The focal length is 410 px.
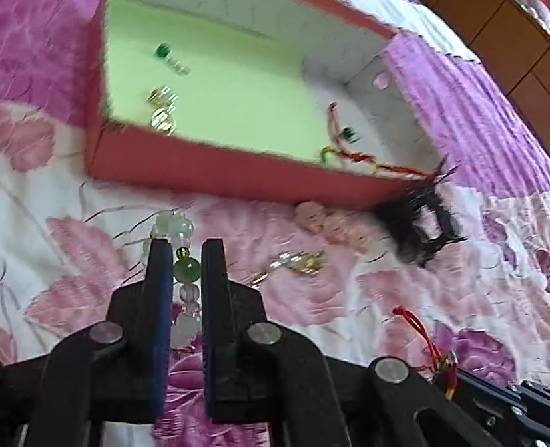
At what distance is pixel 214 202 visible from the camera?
23.8 centimetres

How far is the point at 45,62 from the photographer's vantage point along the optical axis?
0.694ft

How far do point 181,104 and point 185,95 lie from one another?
0.036 feet

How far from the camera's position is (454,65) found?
846 mm

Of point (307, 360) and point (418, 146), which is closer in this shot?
point (307, 360)

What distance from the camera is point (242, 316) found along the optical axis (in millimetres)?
92

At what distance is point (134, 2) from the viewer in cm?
26.6

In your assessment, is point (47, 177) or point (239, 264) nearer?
point (47, 177)

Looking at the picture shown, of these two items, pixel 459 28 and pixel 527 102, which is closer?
pixel 527 102

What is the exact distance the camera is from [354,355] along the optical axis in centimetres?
23.5

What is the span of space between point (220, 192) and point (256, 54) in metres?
0.166

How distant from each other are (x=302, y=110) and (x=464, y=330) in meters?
0.232

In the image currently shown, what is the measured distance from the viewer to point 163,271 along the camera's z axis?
0.100 metres

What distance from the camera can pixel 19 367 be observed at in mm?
67

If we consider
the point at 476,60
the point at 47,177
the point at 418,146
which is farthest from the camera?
the point at 476,60

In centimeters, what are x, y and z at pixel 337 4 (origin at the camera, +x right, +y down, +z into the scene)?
(6.2, -18.4, 31.7)

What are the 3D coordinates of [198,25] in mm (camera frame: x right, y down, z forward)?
(-58, -161, 302)

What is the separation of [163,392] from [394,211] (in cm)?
26.5

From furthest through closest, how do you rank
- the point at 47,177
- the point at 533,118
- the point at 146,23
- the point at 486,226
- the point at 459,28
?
the point at 459,28
the point at 533,118
the point at 486,226
the point at 146,23
the point at 47,177

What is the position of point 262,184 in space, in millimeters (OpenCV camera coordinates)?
(-7, -23, 239)

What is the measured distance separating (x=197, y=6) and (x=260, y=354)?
0.293 meters

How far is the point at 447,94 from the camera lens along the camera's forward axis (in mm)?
633

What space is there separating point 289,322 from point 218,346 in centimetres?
14.4
